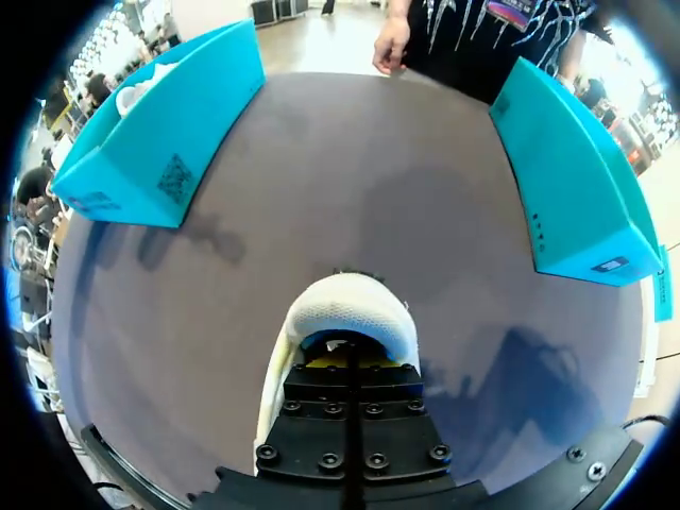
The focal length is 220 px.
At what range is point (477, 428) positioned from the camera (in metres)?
0.149

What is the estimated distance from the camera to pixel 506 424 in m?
0.148

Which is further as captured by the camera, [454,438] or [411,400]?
[454,438]

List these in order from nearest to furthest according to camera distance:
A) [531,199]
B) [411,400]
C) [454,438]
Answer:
[411,400] < [454,438] < [531,199]

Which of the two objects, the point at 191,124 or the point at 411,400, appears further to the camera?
the point at 191,124

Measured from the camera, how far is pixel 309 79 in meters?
0.283

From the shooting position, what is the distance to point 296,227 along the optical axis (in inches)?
7.86

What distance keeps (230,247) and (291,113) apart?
7.94 inches

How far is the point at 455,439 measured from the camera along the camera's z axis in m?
0.146

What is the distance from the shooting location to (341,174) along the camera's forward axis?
0.720 ft

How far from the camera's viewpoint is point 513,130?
225mm

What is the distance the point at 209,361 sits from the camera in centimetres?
15.8

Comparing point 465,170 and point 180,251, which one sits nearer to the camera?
point 180,251

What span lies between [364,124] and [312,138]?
0.069 metres

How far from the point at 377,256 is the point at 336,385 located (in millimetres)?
134

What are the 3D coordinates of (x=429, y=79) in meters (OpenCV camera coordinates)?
(0.145, -0.353, 0.309)

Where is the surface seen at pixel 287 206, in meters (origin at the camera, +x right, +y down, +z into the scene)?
(-0.065, -0.053, 0.206)

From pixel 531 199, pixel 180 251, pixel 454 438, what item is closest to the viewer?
pixel 454 438

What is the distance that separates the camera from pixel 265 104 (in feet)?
0.844

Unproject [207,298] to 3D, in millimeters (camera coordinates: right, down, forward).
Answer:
(-138, 34, 175)

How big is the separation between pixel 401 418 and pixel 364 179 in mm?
209

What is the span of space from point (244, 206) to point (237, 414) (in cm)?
20.3

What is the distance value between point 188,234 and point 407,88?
0.384 metres
